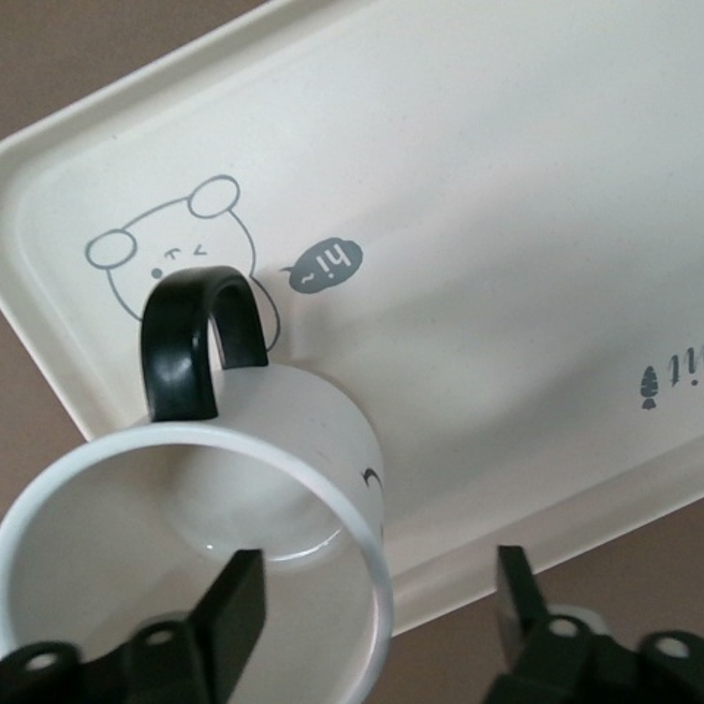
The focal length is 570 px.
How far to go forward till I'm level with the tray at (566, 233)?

about 1.9 inches

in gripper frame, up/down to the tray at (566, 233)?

up 4.1 inches

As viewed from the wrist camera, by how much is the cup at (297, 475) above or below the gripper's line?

up 1.5 inches

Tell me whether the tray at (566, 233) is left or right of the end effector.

right

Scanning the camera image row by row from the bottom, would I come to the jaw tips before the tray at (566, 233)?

yes

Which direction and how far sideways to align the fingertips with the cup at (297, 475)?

left 0.7 inches

